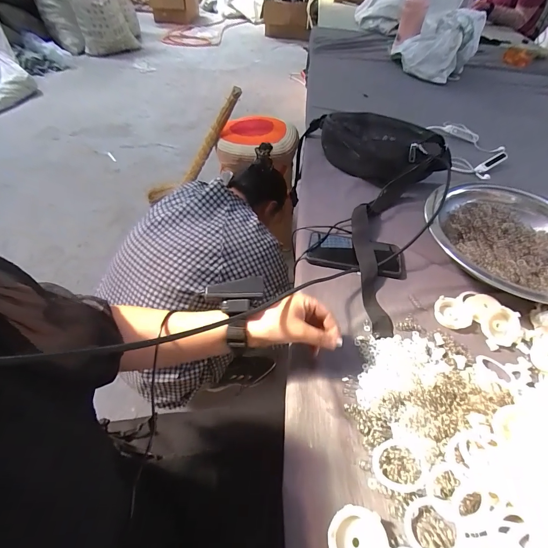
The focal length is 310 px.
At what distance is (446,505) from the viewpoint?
11.64 inches

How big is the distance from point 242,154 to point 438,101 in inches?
31.70

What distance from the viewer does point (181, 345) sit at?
36.4 centimetres

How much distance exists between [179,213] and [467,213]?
0.618 meters

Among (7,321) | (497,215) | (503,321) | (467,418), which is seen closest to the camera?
(7,321)

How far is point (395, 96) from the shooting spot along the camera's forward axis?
4.273 feet

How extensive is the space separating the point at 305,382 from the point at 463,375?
0.212m

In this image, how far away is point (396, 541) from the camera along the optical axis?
28.5 centimetres

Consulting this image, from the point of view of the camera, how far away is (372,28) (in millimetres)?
1668

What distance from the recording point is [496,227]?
1.904 ft

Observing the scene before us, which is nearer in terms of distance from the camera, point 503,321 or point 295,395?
point 295,395

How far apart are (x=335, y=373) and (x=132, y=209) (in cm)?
165.1

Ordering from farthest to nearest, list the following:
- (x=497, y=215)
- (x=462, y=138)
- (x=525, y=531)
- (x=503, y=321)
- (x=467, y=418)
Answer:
(x=462, y=138), (x=497, y=215), (x=503, y=321), (x=467, y=418), (x=525, y=531)

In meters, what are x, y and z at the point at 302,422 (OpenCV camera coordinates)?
(0.034, 0.179, 0.366)

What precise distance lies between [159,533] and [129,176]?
1920 millimetres

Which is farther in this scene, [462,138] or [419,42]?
[419,42]

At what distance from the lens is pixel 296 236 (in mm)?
611

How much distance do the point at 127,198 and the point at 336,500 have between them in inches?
73.10

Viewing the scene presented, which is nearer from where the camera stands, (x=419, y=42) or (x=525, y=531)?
(x=525, y=531)

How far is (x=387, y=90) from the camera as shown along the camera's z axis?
131.0 centimetres

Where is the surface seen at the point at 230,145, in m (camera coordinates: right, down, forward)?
(-0.165, -0.482, 1.199)

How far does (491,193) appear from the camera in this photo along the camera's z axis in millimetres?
615

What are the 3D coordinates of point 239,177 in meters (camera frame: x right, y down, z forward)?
(-0.093, -0.263, 0.861)
